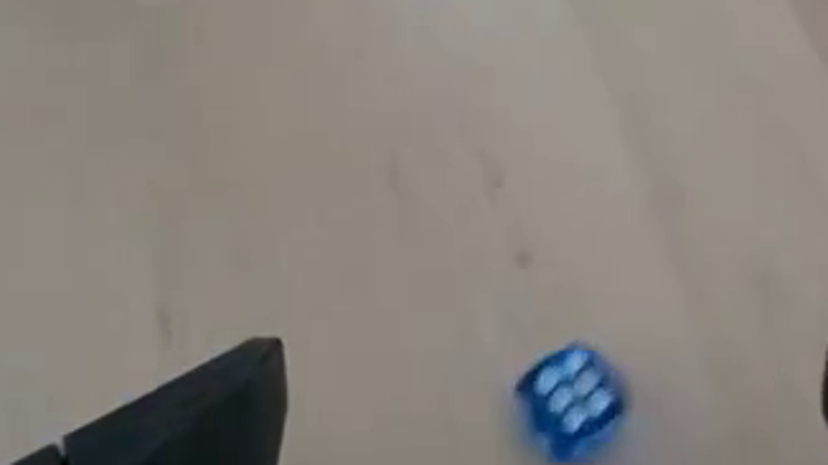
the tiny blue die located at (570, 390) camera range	5.3 in
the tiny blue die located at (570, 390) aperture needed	0.7 in
